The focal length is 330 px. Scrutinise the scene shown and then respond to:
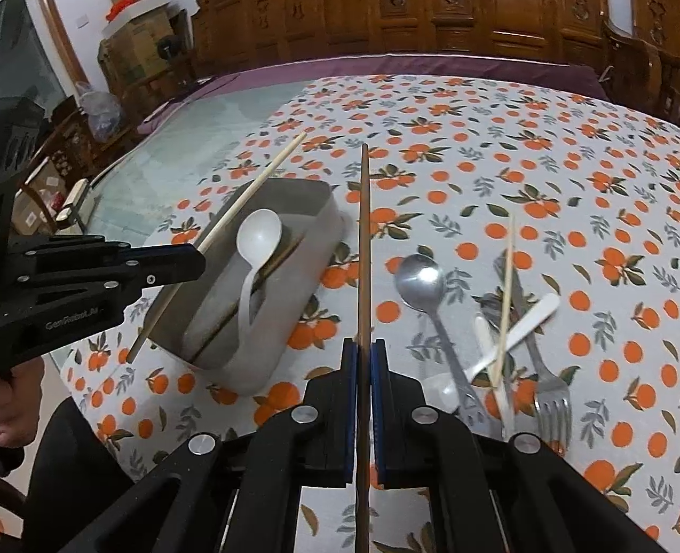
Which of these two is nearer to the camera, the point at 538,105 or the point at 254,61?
the point at 538,105

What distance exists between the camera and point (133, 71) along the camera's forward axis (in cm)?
139.3

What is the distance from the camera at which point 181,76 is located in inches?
60.84

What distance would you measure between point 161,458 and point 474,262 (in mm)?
337

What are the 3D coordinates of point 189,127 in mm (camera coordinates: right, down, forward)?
(-404, -386, 740)

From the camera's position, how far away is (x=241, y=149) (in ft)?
1.763

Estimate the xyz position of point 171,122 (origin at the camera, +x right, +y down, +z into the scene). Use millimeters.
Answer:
(-525, -463, 834)

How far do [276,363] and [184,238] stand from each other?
0.828ft

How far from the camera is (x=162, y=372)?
289mm

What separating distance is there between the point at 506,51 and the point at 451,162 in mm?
949

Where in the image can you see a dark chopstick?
(364, 240)

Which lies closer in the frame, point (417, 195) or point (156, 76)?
point (417, 195)

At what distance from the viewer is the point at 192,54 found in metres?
1.542

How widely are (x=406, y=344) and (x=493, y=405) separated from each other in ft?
0.273

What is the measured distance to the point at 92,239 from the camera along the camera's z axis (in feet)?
0.543

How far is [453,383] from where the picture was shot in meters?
0.216

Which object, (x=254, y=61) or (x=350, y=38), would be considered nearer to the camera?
(x=350, y=38)

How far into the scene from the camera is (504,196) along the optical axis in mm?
320
